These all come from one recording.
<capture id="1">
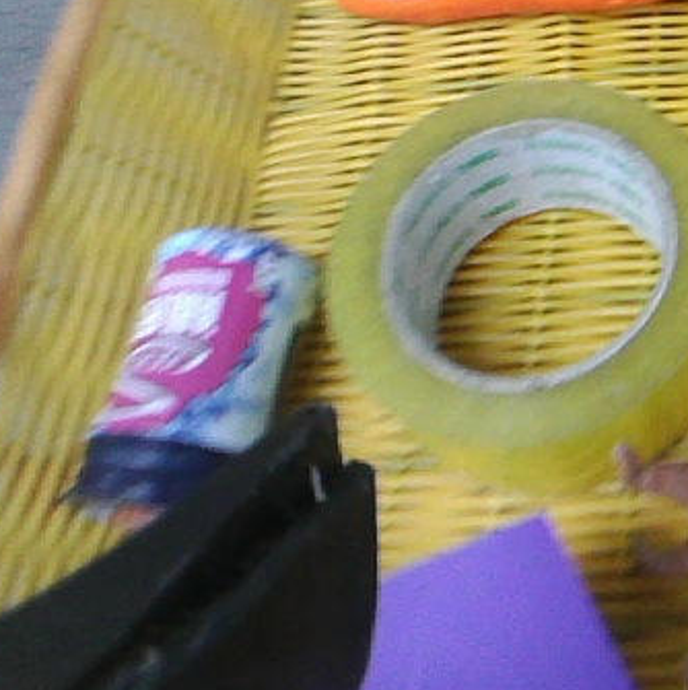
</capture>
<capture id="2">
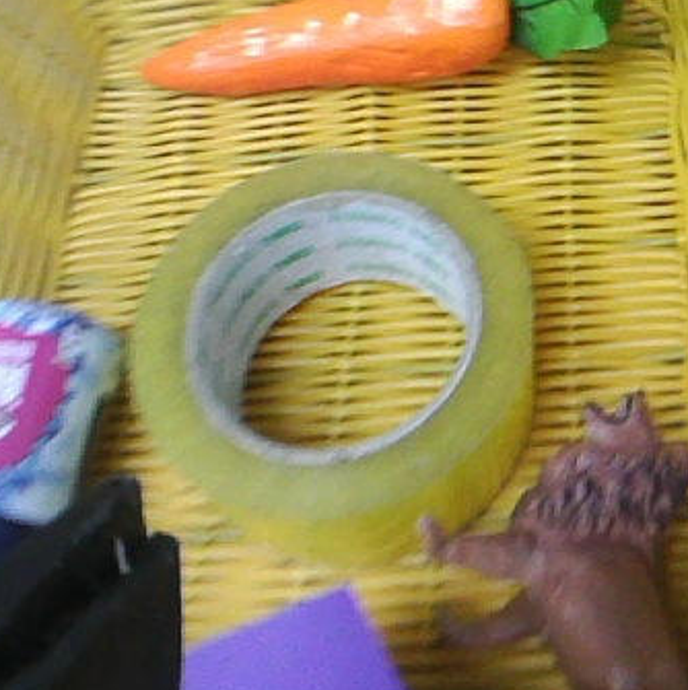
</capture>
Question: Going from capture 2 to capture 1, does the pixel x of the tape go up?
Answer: yes

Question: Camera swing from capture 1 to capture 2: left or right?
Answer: right

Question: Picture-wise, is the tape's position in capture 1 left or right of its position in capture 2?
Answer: right

